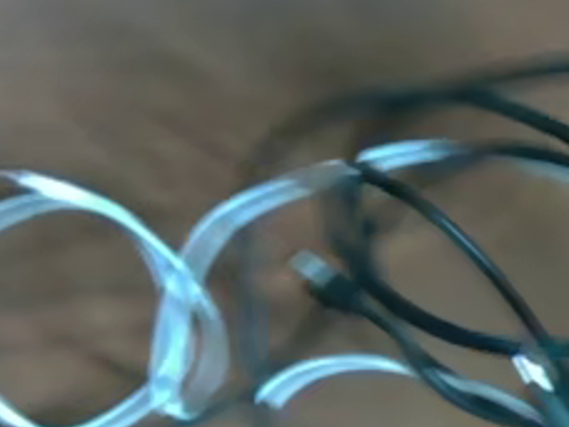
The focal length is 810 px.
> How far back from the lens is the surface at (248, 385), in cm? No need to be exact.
32 centimeters.
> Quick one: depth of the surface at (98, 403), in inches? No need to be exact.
11 inches.
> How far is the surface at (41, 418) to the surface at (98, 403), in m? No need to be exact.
0.02 meters.
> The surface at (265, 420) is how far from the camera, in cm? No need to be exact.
32 centimeters.
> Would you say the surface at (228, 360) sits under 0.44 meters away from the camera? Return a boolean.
True
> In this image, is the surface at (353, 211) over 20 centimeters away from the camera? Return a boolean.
True
